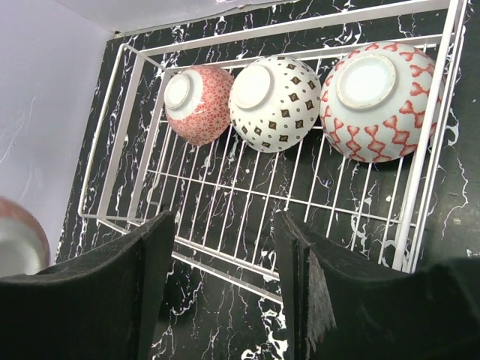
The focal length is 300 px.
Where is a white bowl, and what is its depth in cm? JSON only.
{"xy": [274, 104], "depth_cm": 30.7}
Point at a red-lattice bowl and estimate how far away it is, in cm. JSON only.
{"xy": [196, 97], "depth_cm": 37.4}
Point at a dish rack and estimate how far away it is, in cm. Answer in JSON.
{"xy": [170, 161], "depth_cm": 51.9}
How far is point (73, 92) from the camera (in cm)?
70.6
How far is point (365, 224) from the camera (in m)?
0.325
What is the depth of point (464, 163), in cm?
28.2
